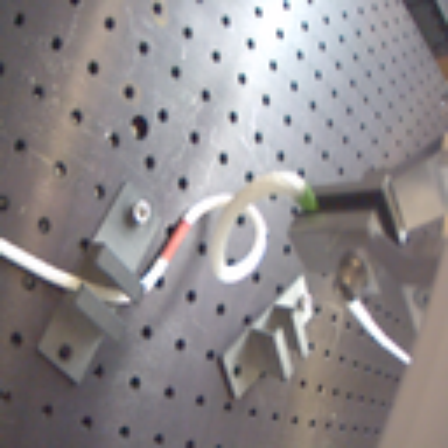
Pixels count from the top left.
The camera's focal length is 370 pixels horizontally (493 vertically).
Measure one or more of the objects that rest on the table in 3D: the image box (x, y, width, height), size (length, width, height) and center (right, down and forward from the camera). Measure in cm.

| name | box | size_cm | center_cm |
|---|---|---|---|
| gray metal bracket | [80, 182, 78, 119] | [4.9, 3.0, 2.9] | [-5.3, 0.8, 19.6] |
| gray metal bracket | [220, 276, 92, 123] | [9.0, 3.2, 2.9] | [4.2, 6.3, 26.3] |

